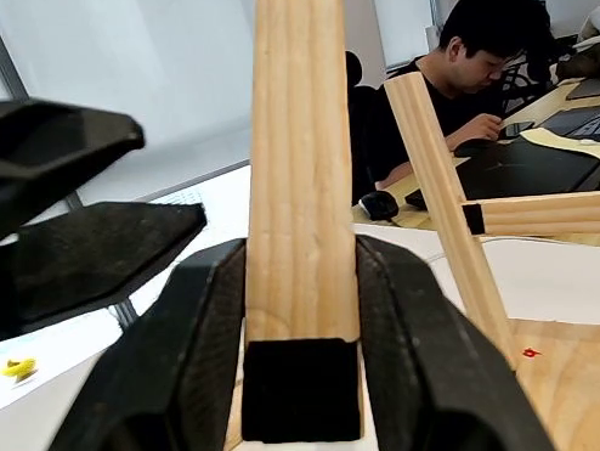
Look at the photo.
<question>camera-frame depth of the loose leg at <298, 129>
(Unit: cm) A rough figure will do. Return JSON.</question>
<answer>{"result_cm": 11}</answer>
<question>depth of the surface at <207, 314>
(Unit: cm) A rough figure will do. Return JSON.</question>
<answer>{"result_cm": 7}</answer>
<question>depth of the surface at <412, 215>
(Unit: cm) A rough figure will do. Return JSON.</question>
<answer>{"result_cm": 65}</answer>
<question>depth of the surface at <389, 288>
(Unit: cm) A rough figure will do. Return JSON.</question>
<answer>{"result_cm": 7}</answer>
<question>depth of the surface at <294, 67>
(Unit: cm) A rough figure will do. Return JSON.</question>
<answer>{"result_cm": 11}</answer>
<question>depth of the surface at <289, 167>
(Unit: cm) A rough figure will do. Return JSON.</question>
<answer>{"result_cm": 10}</answer>
